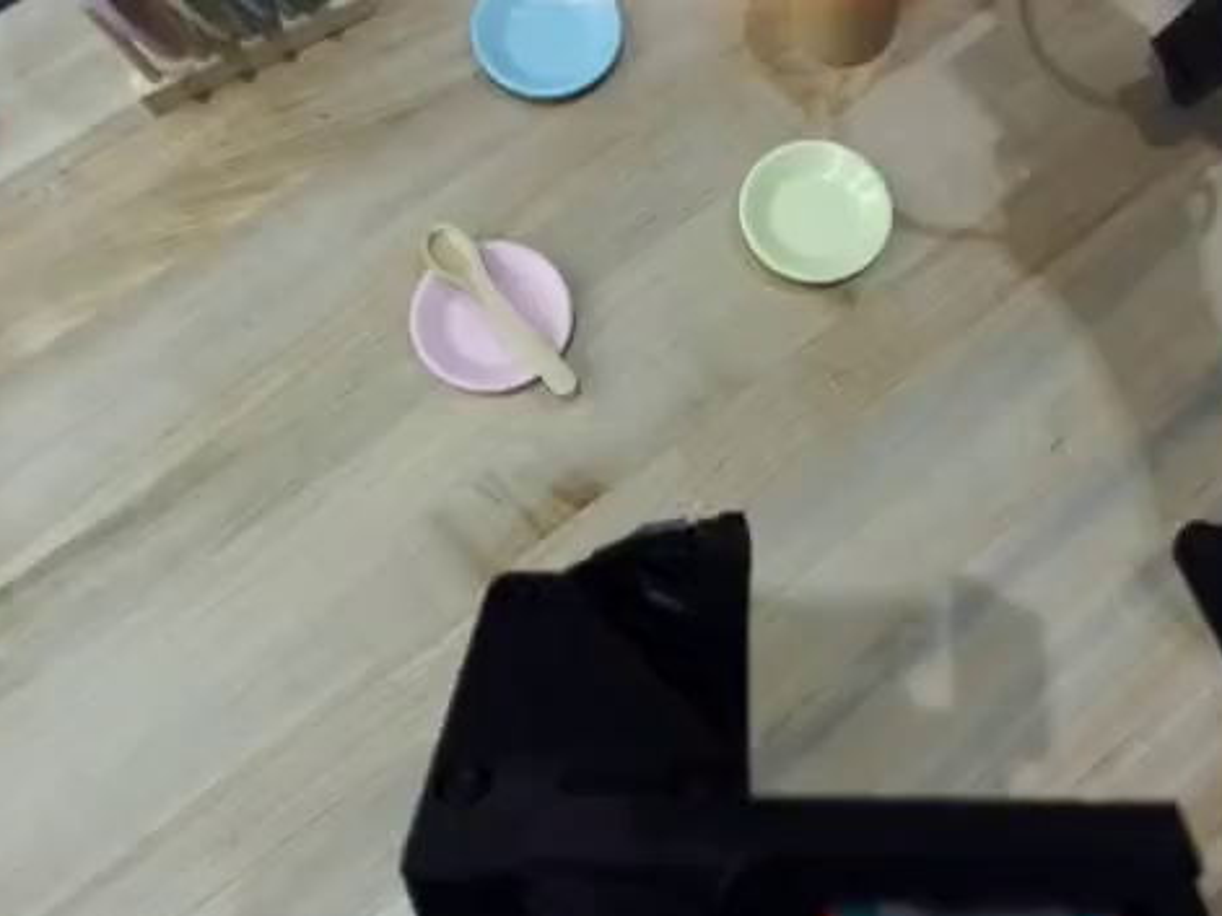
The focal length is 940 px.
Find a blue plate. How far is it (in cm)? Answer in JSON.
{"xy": [543, 40], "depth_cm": 50.8}
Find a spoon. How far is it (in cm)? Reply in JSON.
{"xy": [452, 255], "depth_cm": 47.1}
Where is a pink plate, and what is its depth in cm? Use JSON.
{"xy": [457, 349], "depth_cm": 47.0}
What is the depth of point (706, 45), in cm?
51.7
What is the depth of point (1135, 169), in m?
0.51
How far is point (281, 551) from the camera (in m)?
0.45
